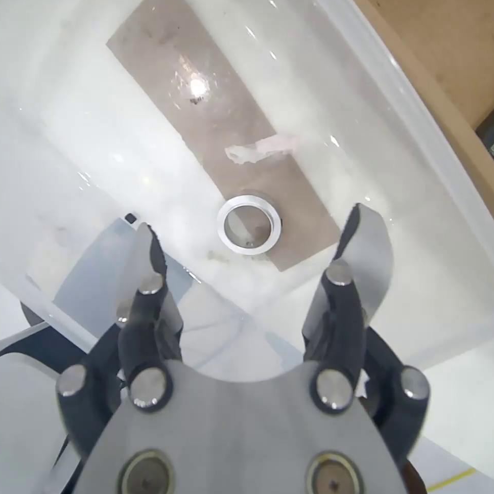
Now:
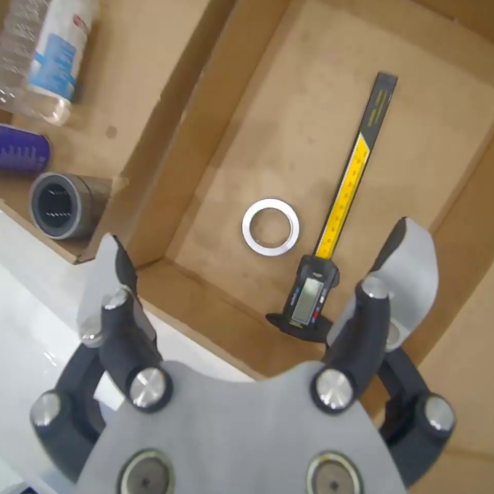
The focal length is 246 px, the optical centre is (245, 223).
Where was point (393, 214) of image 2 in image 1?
out of view
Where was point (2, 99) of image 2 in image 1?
out of view
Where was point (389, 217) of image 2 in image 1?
out of view
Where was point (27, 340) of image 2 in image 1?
[33, 148]
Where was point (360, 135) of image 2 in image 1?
out of view
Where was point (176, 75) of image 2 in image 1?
out of view
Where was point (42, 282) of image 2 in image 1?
[70, 44]
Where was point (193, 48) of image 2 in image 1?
out of view
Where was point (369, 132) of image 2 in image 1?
out of view
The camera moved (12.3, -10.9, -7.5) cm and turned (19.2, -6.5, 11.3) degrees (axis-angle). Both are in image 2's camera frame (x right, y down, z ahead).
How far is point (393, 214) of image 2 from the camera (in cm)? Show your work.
In image 1: out of view, so can't triangulate
Estimated depth: about 20.4 cm
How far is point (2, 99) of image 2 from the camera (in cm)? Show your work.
In image 1: out of view, so can't triangulate
Estimated depth: about 19.9 cm
